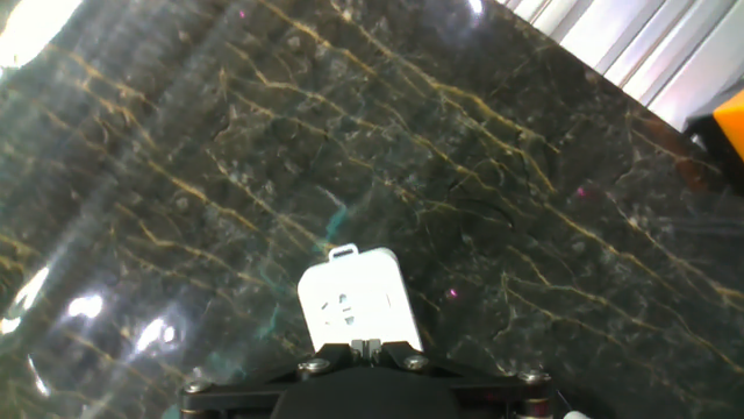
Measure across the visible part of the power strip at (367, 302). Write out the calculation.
Physical span ≈ 7.1 cm
Edge pixels: (306, 321), (405, 291)
Apparent span = sqrt((405 - 306)^2 + (321 - 291)^2) = 103 px
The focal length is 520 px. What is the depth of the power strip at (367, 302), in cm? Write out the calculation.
Distance from the camera = focal length * physical span / apparent span = 520 * 7.1 / 103 = 35.8 cm
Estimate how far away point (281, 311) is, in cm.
39.1
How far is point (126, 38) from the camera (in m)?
0.380
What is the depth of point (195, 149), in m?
0.384
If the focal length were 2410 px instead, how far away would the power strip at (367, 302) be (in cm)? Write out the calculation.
Distance from the camera = focal length * physical span / apparent span = 2410 * 7.1 / 103 = 166.1 cm
